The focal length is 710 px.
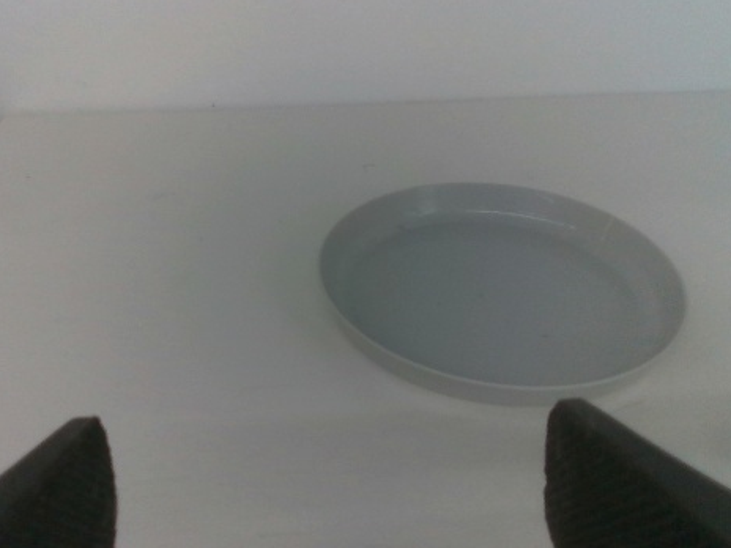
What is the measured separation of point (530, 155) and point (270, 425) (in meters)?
0.319

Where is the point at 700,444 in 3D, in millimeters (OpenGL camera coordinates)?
(136, -70, -301)

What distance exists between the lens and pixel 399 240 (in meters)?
0.429

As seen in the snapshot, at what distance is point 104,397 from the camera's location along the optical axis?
314mm

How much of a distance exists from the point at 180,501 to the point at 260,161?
30.0 cm

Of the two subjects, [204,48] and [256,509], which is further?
[204,48]

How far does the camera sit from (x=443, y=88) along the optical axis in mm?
605

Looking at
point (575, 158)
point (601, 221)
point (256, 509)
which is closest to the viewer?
point (256, 509)

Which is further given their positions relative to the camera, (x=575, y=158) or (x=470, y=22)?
(x=470, y=22)

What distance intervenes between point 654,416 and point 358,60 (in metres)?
0.379

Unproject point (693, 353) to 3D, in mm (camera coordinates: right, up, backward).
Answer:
(155, -38, -350)

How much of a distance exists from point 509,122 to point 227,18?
237 mm

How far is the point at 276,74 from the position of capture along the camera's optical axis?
0.580 metres

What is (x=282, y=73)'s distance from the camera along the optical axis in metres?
0.581

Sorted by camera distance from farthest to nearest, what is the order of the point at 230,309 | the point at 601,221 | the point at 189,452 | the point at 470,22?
the point at 470,22 → the point at 601,221 → the point at 230,309 → the point at 189,452

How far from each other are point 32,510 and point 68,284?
0.327 meters

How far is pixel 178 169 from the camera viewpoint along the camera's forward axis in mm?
505

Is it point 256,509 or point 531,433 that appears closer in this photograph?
point 256,509

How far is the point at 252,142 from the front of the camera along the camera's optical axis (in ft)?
1.780

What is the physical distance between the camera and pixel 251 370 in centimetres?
33.2

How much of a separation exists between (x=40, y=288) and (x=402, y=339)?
20.0cm

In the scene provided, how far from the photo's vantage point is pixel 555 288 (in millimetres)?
390

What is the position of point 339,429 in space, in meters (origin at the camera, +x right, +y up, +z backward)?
(-0.011, -0.066, -0.303)
